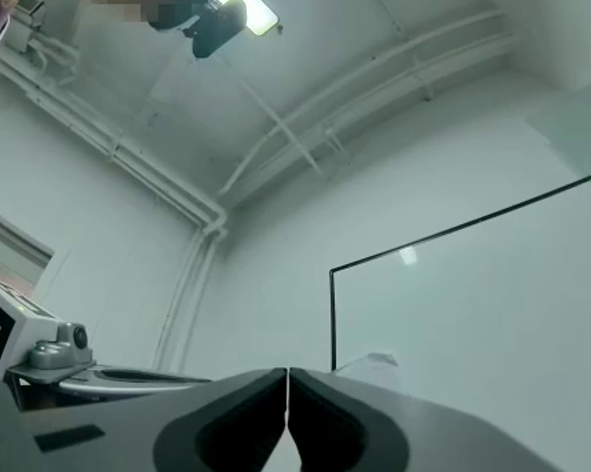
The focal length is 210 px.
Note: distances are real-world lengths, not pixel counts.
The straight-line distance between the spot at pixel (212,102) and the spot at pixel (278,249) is 5.8 ft.
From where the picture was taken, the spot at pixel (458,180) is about 3.7 ft away.
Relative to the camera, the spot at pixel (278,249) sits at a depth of 6.4 ft.
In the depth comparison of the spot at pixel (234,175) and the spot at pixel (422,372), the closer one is the spot at pixel (422,372).
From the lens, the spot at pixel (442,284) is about 2.0 ft away.
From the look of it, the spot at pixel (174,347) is 5.2 ft from the camera.
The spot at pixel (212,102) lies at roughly 6.7 ft from the camera.
